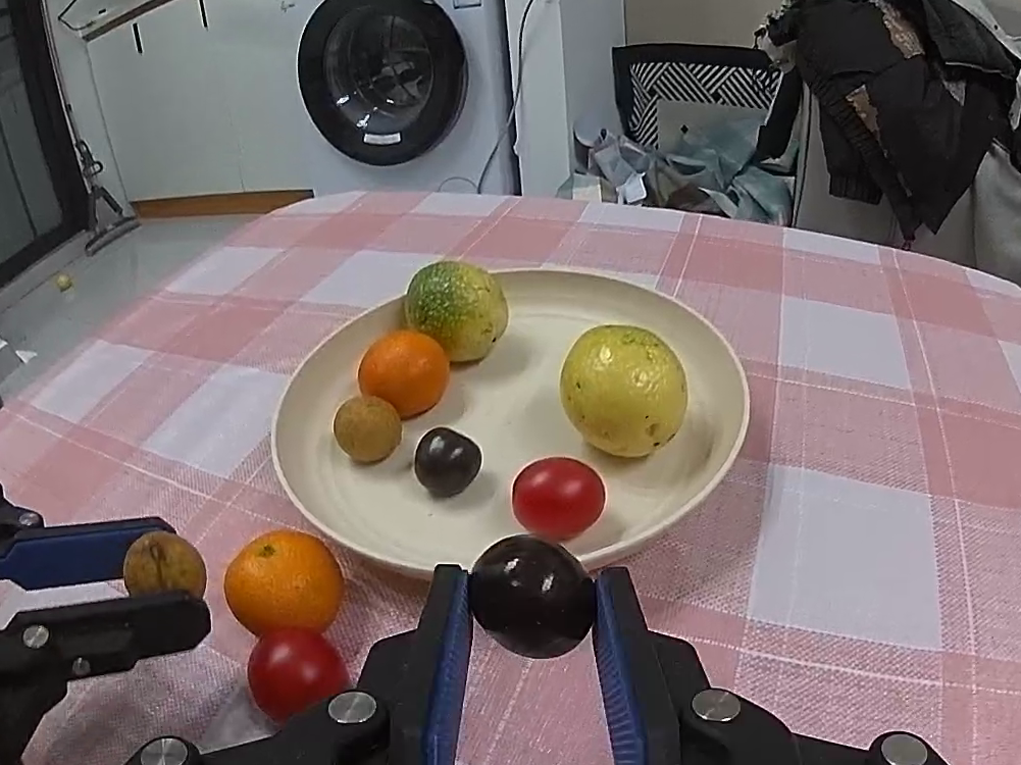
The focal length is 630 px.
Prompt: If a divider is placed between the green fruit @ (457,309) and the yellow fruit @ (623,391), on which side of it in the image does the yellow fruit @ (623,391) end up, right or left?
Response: right

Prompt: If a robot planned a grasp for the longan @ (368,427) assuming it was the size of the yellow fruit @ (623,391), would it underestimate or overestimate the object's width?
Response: overestimate

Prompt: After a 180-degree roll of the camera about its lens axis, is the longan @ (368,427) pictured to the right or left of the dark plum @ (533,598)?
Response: right

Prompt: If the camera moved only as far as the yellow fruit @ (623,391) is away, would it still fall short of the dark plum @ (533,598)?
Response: no

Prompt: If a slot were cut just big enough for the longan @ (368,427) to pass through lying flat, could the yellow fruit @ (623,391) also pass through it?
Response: no

